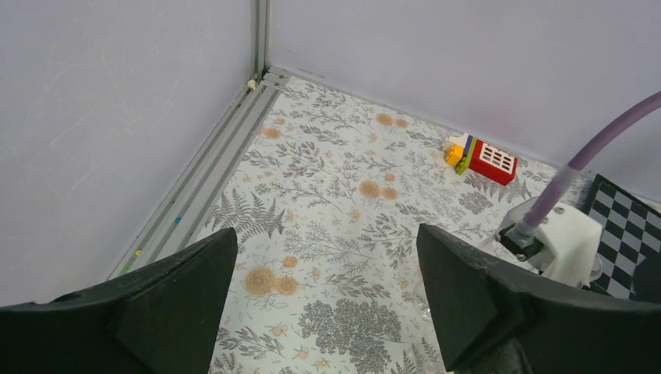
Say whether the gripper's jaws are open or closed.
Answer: The gripper's jaws are open.
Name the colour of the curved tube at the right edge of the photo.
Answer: Purple
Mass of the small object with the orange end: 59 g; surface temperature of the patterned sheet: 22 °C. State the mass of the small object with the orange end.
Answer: The small object with the orange end has a mass of 59 g.
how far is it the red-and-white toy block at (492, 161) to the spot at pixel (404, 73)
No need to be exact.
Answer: Around 26 centimetres, point to point.
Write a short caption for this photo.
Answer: A robot gripper hovers over a floral-patterned surface with a small colourful object near the back wall.
